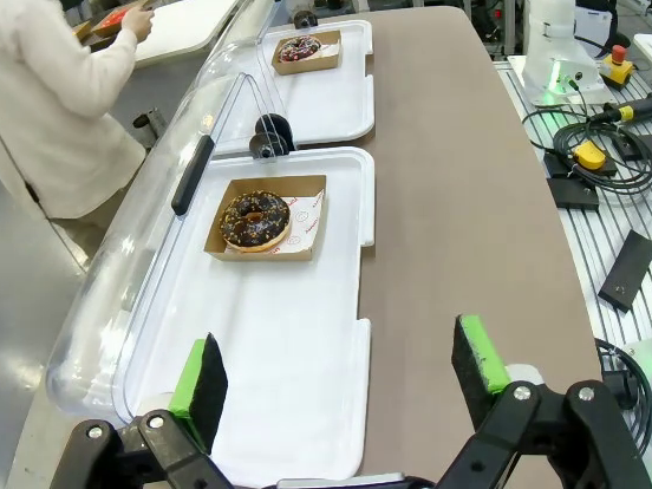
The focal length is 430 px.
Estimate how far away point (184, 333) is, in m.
0.481
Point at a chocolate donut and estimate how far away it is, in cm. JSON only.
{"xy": [255, 217], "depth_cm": 55.1}
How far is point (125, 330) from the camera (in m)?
0.293
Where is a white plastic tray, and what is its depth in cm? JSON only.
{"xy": [287, 328], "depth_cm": 45.8}
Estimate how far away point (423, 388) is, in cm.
38.4
